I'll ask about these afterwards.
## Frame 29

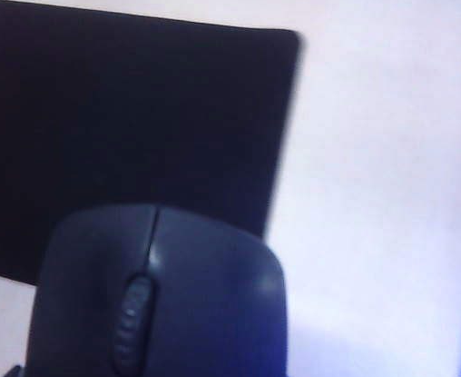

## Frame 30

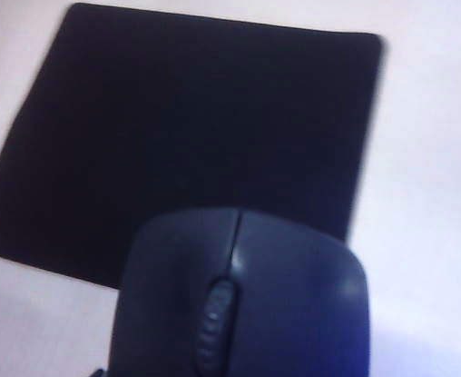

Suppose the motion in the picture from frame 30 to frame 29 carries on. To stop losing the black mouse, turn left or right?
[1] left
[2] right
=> 1
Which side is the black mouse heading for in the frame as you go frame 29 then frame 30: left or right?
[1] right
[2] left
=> 1
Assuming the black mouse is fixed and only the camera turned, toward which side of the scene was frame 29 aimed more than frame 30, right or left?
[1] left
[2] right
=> 2
